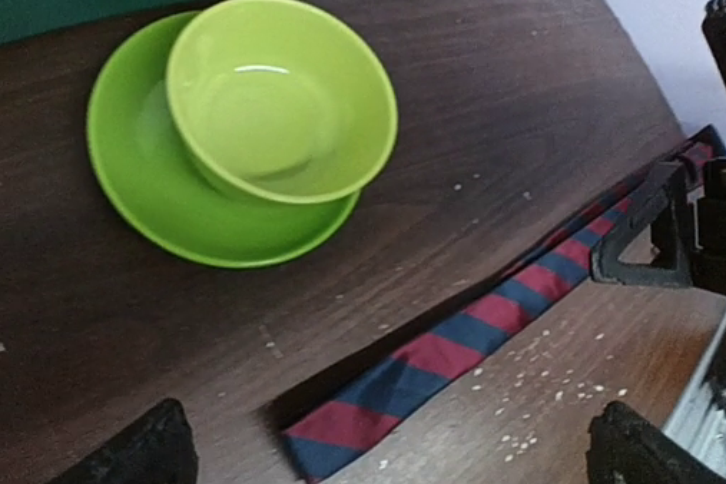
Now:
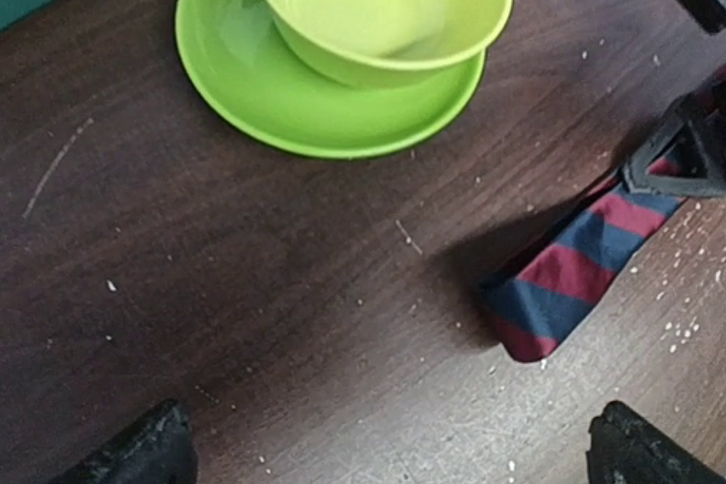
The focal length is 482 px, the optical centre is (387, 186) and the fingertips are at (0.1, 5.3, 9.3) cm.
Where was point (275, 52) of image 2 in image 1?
[173, 154]
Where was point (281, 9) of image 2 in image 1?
[182, 118]
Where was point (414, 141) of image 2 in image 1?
[284, 259]
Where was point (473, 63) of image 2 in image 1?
[346, 199]
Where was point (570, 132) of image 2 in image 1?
[432, 259]
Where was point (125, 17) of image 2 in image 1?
[45, 86]
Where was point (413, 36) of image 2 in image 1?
[299, 158]
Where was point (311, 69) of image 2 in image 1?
[201, 177]
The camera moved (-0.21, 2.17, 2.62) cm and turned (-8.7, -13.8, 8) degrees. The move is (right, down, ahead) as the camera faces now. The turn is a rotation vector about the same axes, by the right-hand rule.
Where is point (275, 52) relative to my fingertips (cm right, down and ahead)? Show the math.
Match in image 1: (173, 154)
Lens distortion: too large to triangulate
Depth ≈ 21.6 cm
Right of the camera ≈ -5.3 cm
Down from the camera ≈ -6.3 cm
From the fingertips = (right, down, depth) - fingertips = (-5.3, -6.3, 21.6) - (0.1, 5.3, 9.3) = (-5.4, -11.6, 12.3) cm
Between the fingers? no
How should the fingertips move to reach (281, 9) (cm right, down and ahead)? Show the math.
Match in image 1: (182, 118)
Lens distortion: too large to triangulate
Depth ≈ 16.7 cm
Right of the camera ≈ -3.9 cm
Down from the camera ≈ -6.5 cm
From the fingertips = (right, down, depth) - fingertips = (-3.9, -6.5, 16.7) - (0.1, 5.3, 9.3) = (-4.0, -11.8, 7.4) cm
Between the fingers? no
